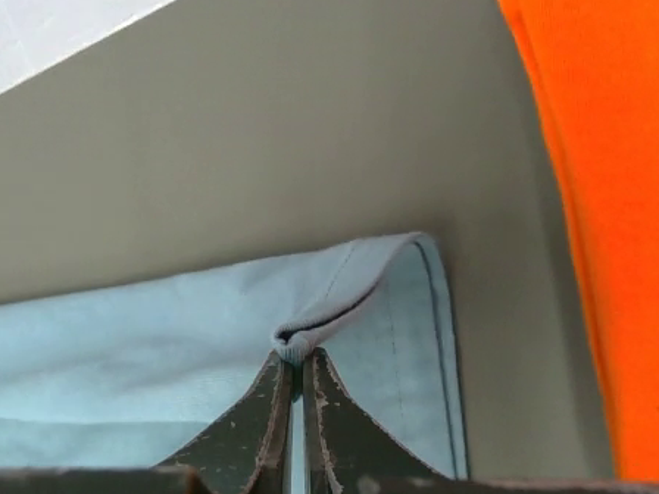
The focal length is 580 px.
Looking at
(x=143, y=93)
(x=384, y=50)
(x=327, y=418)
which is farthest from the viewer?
(x=143, y=93)

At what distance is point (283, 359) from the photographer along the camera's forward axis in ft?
0.433

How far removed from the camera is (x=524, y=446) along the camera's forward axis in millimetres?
179

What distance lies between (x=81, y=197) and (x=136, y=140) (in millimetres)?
44

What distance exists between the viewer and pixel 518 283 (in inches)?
7.28

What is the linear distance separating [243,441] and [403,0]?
178mm

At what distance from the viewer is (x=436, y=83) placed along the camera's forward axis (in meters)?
0.204

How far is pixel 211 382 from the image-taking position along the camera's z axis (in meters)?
0.240

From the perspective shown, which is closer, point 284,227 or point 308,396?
point 308,396

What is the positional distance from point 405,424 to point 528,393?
0.045 metres

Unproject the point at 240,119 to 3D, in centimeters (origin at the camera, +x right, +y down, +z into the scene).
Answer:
(-3.7, -5.3, 24.3)

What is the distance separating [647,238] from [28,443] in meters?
0.317

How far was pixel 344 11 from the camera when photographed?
0.734 ft

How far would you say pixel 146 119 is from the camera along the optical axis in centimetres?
26.9

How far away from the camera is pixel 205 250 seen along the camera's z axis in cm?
24.6

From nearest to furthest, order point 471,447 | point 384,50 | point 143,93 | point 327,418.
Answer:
point 327,418 < point 471,447 < point 384,50 < point 143,93

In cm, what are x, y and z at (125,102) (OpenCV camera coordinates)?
(-9.7, -6.9, 27.6)

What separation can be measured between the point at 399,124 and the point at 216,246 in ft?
0.298

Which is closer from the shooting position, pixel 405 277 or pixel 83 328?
pixel 405 277

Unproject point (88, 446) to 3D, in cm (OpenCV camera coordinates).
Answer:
(-12.2, 10.1, 28.2)

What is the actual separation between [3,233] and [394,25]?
23.9 centimetres

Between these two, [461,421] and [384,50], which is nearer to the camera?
[461,421]

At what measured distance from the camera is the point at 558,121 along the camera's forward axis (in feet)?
0.420
